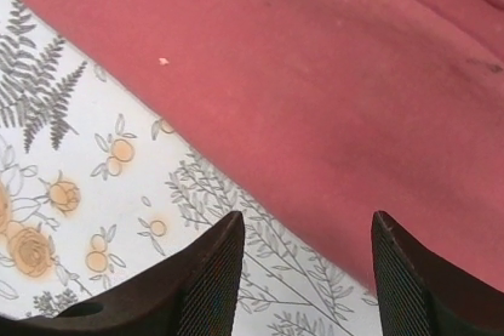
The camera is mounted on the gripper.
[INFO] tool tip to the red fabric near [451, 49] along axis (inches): 2.7
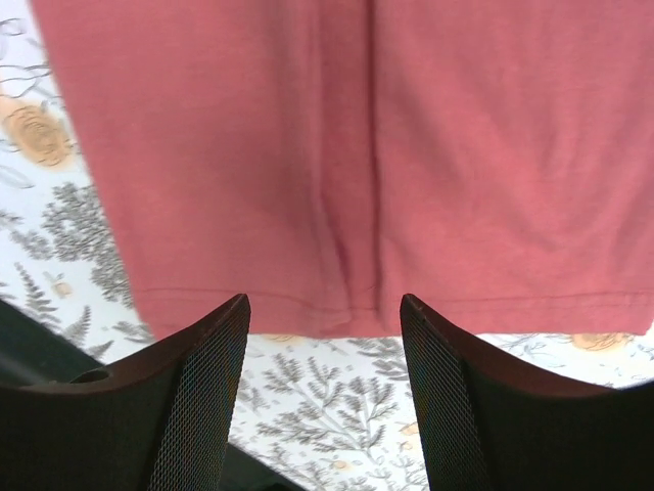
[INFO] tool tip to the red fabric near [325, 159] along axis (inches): 2.4
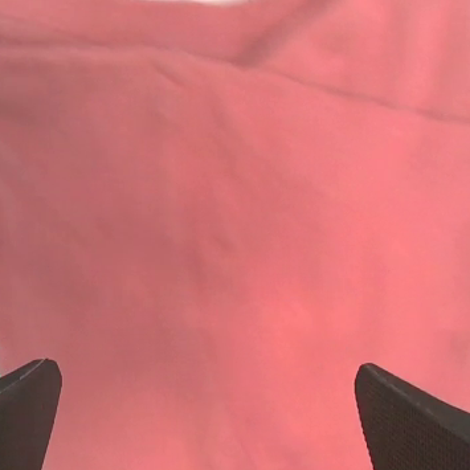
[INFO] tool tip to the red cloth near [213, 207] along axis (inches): 3.7
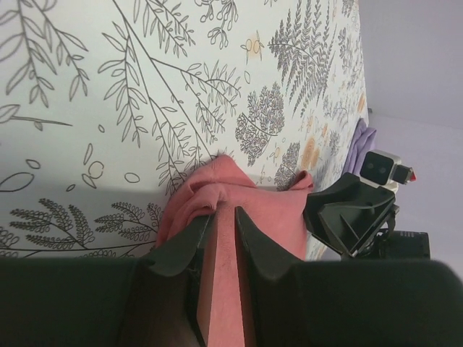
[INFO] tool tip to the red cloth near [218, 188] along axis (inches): 0.2
